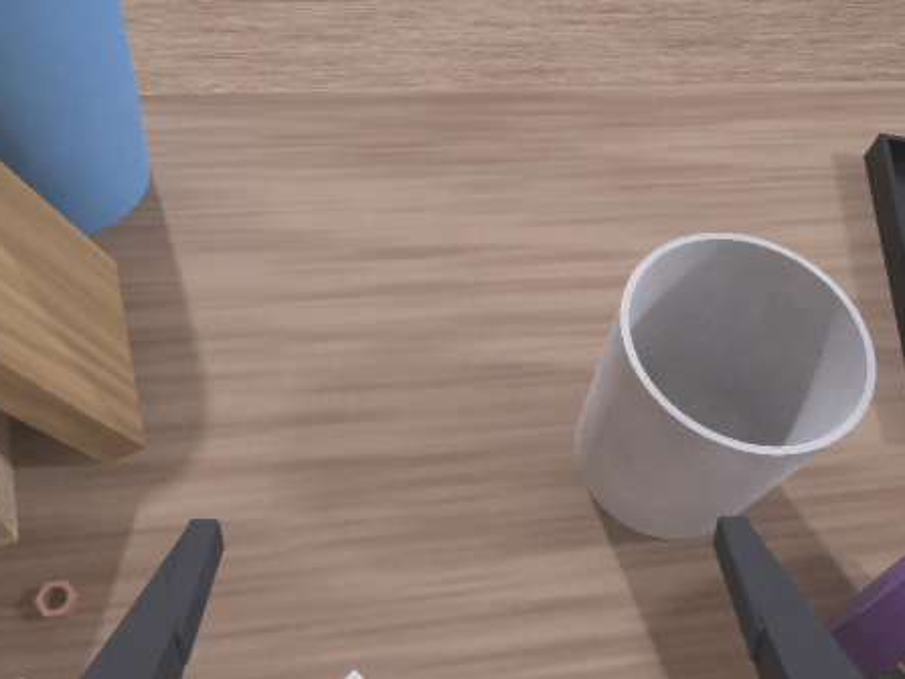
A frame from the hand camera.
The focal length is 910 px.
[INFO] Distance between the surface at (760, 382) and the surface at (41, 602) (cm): 22.6 centimetres
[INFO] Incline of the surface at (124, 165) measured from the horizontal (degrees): 87 deg
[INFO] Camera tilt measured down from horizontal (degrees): 57 deg
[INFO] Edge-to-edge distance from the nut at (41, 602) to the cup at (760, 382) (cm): 15.6 centimetres
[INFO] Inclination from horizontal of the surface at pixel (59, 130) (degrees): 88 deg
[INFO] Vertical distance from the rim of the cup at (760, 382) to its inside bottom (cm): 6.6 centimetres
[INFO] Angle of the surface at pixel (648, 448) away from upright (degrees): 4 deg
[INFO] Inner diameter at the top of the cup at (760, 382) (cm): 6.5 centimetres
